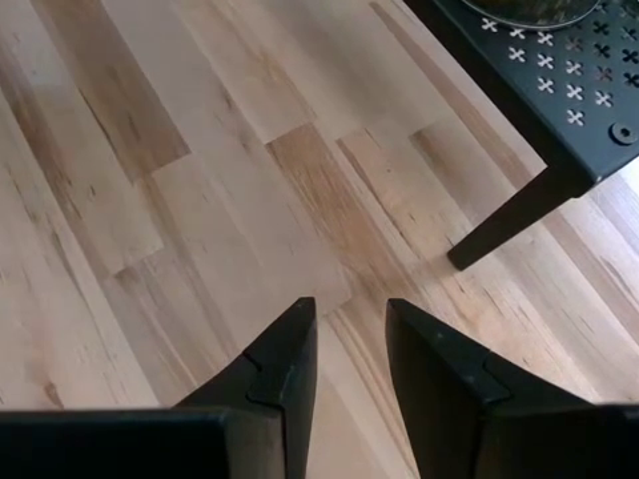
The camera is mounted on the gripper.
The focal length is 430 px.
Where along the depth axis is the point at <467, 241>, counting from the camera? Give it in inches. Format: JSON
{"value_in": 9.9}
how about the point at <565, 316>, is it farther than 6.7 inches from the camera
Format: JSON
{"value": true}
which is deeper the point at <393, 312> or the point at <139, 393>
Format: JSON
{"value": "point at <139, 393>"}
Depth reading at the point at <334, 407>? Give it in inches. Format: JSON
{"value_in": 9.8}
Determine whether the point at <28, 349> or the point at <635, 217> is closer to the camera. Format: JSON
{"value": "point at <28, 349>"}
